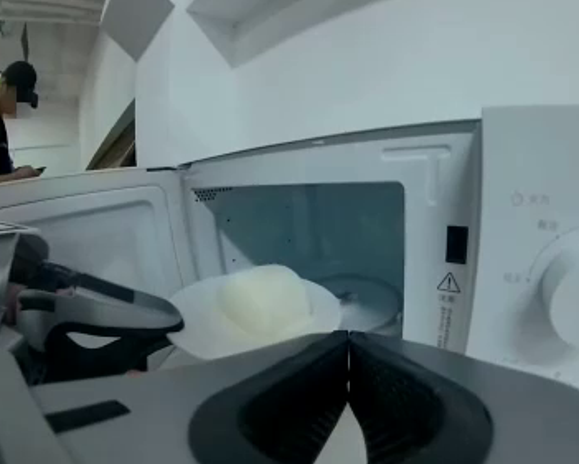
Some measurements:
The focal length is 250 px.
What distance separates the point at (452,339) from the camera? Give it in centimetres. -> 12.9 centimeters.
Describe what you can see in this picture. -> A white plate with a pale yellow, rounded item on it is held by a dark gripper in front of an open white microwave, while a person in a dark cap stands in the background at the left.
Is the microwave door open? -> Yes, it's open.
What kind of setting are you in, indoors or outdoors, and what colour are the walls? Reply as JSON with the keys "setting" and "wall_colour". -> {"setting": "indoors", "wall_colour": "white"}
